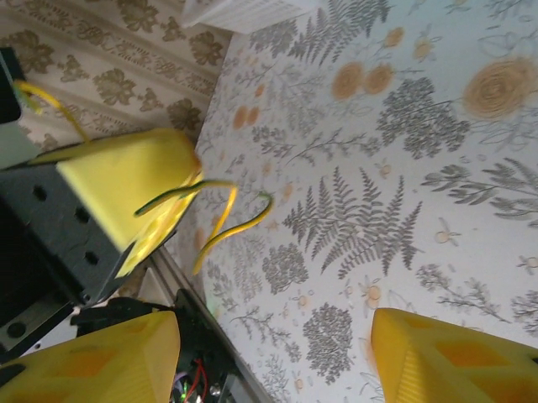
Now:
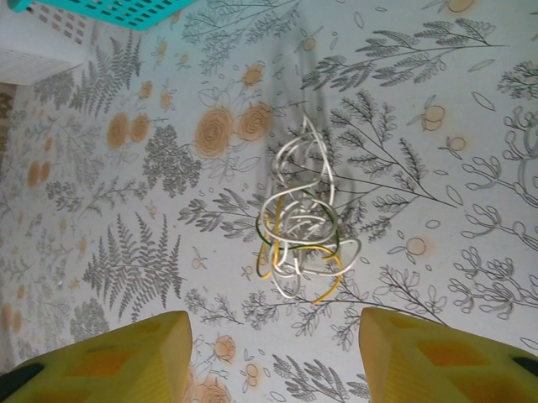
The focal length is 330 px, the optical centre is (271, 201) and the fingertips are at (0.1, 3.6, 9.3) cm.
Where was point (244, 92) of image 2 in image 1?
out of view
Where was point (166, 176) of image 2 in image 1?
[410, 135]
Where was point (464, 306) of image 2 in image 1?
out of view
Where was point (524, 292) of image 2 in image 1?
out of view
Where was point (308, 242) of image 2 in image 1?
out of view
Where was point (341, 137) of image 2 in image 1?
out of view
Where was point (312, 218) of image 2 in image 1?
out of view
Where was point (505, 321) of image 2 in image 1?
out of view
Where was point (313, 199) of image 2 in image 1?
out of view
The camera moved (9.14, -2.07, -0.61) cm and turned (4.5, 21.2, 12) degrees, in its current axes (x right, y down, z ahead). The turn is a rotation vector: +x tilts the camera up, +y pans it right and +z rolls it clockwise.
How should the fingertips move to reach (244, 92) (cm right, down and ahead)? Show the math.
Match in image 1: out of view, so can't triangulate
Depth by eye: about 24.9 cm
Right of the camera = (x - centre x) * depth / focal length = (244 - 271) * 24.9 / 330 = -2.0 cm
Down from the camera = (y - centre y) * depth / focal length = (92 - 201) * 24.9 / 330 = -8.2 cm
Offset = (right, down, depth) - fingertips = (-2.0, -8.2, 24.9) - (0.1, 3.6, 9.3) = (-2.1, -11.8, 15.6) cm
Would the fingertips close on that exact spot? no
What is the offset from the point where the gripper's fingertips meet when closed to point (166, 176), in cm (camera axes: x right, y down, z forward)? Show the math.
Match in image 1: (410, 135)
Lens distortion: small
Without the rotation = (410, 135) rotated by (-4.5, -21.2, -12) degrees = (268, 153)
Shift in x = 268 - 166 = 102 px
Pixels from centre = 268 - 271 = -3 px
Depth = (focal length * move right - pixels from centre * move ahead) / shift = (330 * 9.14 - (-3) * (-0.61)) / 102 = (3016.2 - 1.83) / 102 = 3014.37 / 102 = 29.6 cm
Right of the camera = (x - centre x) * depth / focal length = (166 - 271) * 29.6 / 330 = -9.4 cm
Down from the camera = (y - centre y) * depth / focal length = (176 - 201) * 29.6 / 330 = -2.2 cm
Offset = (right, down, depth) - fingertips = (-9.4, -2.2, 29.6) - (0.1, 3.6, 9.3) = (-9.5, -5.8, 20.3) cm
Would the fingertips close on that exact spot? no
